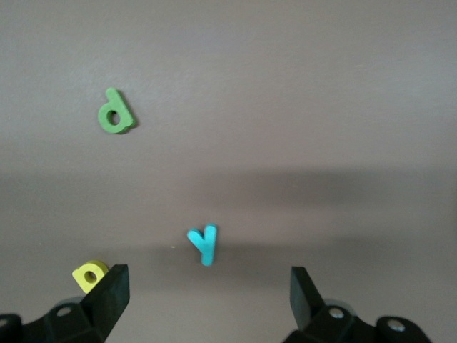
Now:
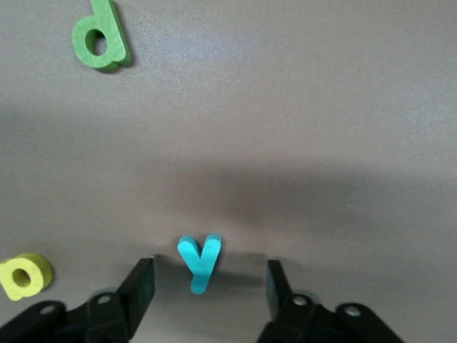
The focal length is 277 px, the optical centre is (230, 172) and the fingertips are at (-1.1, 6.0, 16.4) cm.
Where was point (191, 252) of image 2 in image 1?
[196, 238]
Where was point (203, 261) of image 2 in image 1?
[206, 242]
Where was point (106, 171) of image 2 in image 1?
[132, 195]
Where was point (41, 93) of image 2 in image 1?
[83, 155]
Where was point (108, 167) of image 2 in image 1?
[133, 193]
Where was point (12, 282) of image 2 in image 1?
[85, 281]
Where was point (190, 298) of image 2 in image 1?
[203, 268]
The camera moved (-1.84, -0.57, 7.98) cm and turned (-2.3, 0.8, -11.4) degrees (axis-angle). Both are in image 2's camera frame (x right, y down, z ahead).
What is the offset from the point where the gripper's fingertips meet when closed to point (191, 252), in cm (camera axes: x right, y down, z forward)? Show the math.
Same point in image 1: (196, 238)
Lens distortion: small
Corrected for the turn = (196, 238) rotated by (2.3, -0.8, 11.4) degrees = (181, 218)
Parallax in y = 218 - 252 = -34 px
Pixels from centre = 218 - 172 = 46 px
Depth = (focal length * move down - pixels from centre * move ahead) / parallax = (277 * (-0.57) - 46 * 7.98) / (-34) = (-157.89 - 367.08) / (-34) = -524.97 / (-34) = 15.4 cm
Right of the camera = (x - centre x) * depth / focal length = (191 - 230) * 15.4 / 277 = -2.2 cm
Down from the camera = (y - centre y) * depth / focal length = (252 - 172) * 15.4 / 277 = 4.4 cm
Offset = (right, down, depth) - fingertips = (-2.2, 4.4, 15.4) - (-1.1, 6.0, 16.4) = (-1.1, -1.6, -1.0) cm
Would closing now pinch that exact spot? maybe
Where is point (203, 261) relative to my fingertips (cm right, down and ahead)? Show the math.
Same point in image 1: (206, 242)
Lens distortion: small
Corrected for the turn = (206, 242) rotated by (2.3, -0.8, 11.4) degrees = (190, 224)
Parallax in y = 224 - 261 = -37 px
Pixels from centre = 224 - 172 = 52 px
Depth = (focal length * move down - pixels from centre * move ahead) / parallax = (277 * (-0.57) - 52 * 7.98) / (-37) = (-157.89 - 414.96) / (-37) = -572.85 / (-37) = 15.5 cm
Right of the camera = (x - centre x) * depth / focal length = (203 - 230) * 15.5 / 277 = -1.5 cm
Down from the camera = (y - centre y) * depth / focal length = (261 - 172) * 15.5 / 277 = 5.0 cm
Offset = (right, down, depth) - fingertips = (-1.5, 5.0, 15.5) - (-1.1, 6.0, 16.4) = (-0.4, -1.0, -0.9) cm
Would closing now pinch that exact spot? maybe
